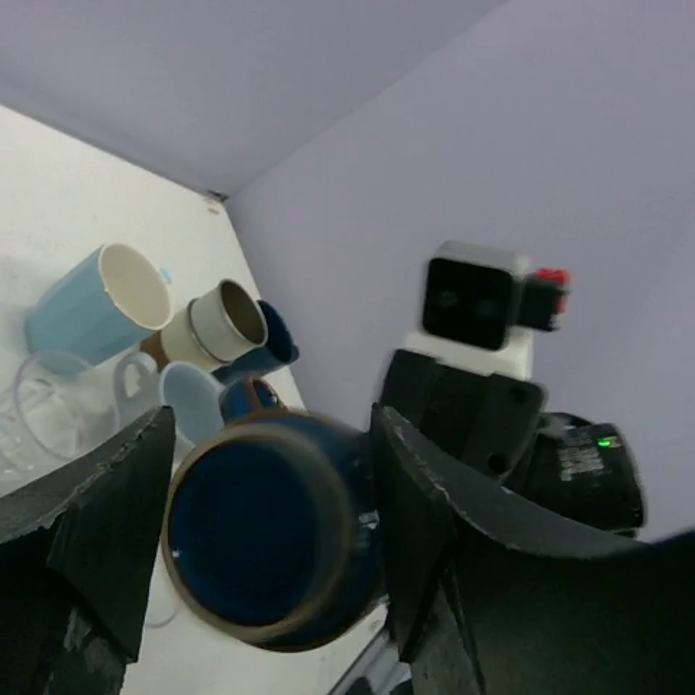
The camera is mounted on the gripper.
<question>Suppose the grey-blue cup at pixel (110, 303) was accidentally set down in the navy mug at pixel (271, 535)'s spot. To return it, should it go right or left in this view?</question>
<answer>left</answer>
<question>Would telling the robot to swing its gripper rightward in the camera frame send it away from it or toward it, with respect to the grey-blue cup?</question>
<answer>away from it</answer>
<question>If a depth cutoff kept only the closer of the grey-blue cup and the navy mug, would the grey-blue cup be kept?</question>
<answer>no</answer>
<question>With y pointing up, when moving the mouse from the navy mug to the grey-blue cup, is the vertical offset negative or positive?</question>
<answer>positive</answer>
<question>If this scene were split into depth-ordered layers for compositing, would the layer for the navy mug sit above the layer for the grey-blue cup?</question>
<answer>yes</answer>
